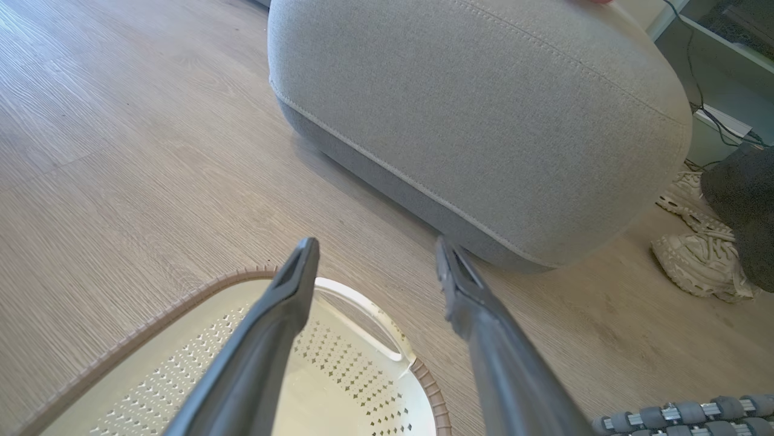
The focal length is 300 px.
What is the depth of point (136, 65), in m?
0.604
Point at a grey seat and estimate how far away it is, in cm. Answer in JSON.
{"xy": [484, 120], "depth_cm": 33.9}
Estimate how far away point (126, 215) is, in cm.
40.5
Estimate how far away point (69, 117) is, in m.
0.475
